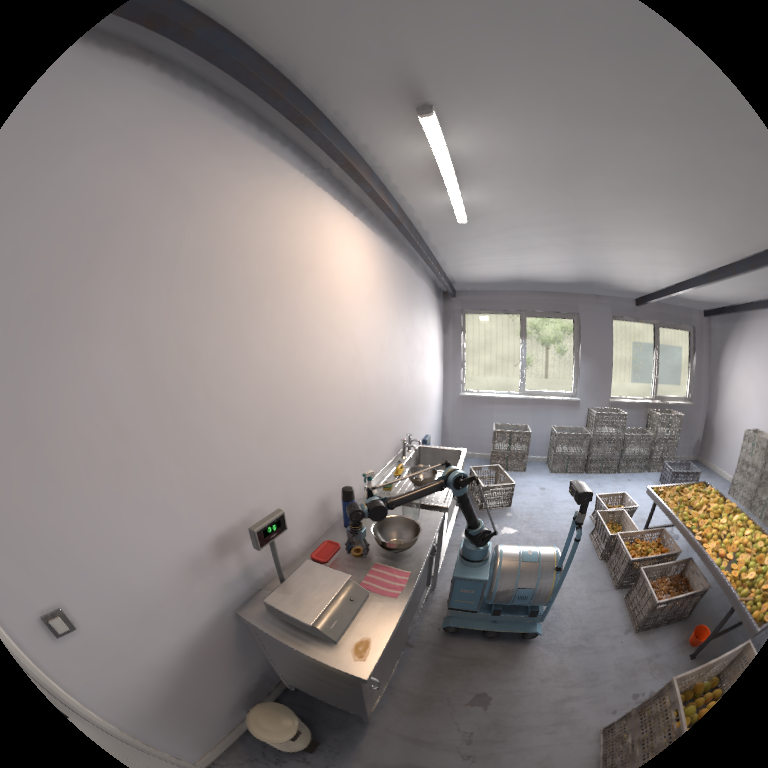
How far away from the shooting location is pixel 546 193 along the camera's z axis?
1.299m

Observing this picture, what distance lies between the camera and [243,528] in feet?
2.902

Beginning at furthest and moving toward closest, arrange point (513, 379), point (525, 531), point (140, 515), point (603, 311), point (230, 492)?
1. point (513, 379)
2. point (603, 311)
3. point (525, 531)
4. point (230, 492)
5. point (140, 515)

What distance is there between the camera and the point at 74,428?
13.99 inches

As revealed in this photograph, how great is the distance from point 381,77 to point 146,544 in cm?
176.7

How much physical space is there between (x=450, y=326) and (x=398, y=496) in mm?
3929

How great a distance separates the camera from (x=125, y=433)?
49.9cm

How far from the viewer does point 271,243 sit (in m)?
0.977

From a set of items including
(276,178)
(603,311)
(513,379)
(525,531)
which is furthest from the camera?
(513,379)

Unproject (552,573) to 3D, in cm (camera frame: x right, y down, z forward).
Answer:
(101.6, 114.3, 118.2)

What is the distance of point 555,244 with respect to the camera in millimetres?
2090

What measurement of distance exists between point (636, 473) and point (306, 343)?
17.531 feet

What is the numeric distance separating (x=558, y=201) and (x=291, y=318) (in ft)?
6.193

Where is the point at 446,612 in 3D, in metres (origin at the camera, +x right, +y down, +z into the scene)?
(0.477, 1.742, 1.578)

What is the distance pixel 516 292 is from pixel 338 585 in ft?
15.536

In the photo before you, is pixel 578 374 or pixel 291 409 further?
pixel 578 374

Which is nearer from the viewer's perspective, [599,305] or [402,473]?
[402,473]

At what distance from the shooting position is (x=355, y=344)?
1729 mm

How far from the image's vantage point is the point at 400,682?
38.62 inches

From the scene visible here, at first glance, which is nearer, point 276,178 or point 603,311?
point 276,178

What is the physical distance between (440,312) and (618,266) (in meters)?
2.882

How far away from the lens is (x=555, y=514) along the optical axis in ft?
8.839

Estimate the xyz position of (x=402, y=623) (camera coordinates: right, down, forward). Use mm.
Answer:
(93, 1204, 1030)
